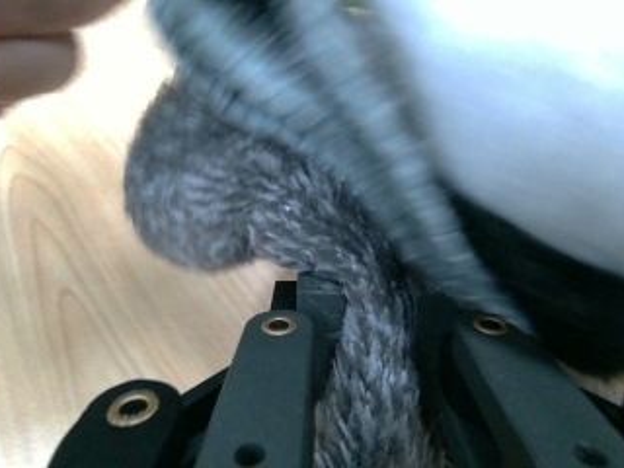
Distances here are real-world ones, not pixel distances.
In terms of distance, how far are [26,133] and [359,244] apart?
0.821 ft

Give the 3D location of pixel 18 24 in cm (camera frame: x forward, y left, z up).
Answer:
(8.0, 5.5, 3.9)

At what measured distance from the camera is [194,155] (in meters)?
0.090

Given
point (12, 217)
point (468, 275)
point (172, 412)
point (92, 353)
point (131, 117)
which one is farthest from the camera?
point (131, 117)

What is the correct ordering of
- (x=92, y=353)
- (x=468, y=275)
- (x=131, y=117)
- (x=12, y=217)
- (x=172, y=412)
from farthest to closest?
(x=131, y=117)
(x=12, y=217)
(x=92, y=353)
(x=468, y=275)
(x=172, y=412)

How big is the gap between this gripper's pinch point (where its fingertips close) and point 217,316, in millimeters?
77

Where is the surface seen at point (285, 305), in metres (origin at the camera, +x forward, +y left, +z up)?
(0.088, 0.005, -0.015)

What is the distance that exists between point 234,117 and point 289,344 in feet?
0.153

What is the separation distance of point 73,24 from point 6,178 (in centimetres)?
17.8

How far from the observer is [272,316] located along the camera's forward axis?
0.075 meters

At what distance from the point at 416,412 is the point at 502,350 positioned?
1.9cm

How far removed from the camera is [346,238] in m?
0.080

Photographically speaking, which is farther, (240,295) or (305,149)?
(240,295)

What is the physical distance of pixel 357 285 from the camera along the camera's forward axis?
0.078 m

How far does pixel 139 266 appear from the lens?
184 mm

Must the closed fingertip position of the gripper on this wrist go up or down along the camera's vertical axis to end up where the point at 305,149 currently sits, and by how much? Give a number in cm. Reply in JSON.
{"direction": "up", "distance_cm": 2.3}

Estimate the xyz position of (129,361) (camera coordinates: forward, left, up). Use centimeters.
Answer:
(15.9, 6.8, -4.8)

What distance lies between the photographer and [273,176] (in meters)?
0.085

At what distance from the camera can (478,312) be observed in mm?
74

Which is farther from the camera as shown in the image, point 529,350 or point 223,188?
point 223,188

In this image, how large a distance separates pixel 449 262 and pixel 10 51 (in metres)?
0.093

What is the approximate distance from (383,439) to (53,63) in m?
0.099

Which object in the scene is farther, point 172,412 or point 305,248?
point 305,248

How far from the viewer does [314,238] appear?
8.1 centimetres

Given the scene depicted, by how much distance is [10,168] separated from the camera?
0.762 feet

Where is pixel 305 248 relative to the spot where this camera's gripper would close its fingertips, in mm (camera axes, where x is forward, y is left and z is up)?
(-30, 13, 4)

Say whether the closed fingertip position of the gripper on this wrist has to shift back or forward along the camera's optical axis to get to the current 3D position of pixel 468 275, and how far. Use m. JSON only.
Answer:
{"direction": "back", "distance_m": 0.034}
